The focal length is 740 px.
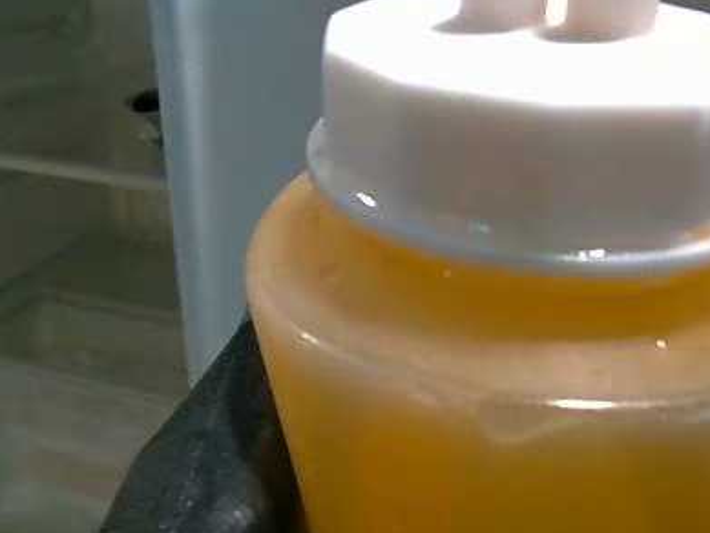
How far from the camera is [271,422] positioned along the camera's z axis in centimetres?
6.5

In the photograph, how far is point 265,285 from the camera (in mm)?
66

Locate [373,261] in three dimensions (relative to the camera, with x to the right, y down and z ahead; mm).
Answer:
(2, 0, 62)

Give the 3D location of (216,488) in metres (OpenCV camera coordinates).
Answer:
(-0.011, 0.018, 0.060)

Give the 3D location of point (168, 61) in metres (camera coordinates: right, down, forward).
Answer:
(-0.050, -0.056, 0.203)

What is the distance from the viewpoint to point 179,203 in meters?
0.224

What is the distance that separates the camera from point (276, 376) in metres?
0.064

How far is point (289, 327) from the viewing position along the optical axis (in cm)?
6.3

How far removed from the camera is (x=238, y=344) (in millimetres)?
70

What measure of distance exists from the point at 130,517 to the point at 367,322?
0.078 ft

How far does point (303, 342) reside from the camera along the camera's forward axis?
62mm

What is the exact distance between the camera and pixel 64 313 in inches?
30.63

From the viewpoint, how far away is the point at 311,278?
6.4 cm
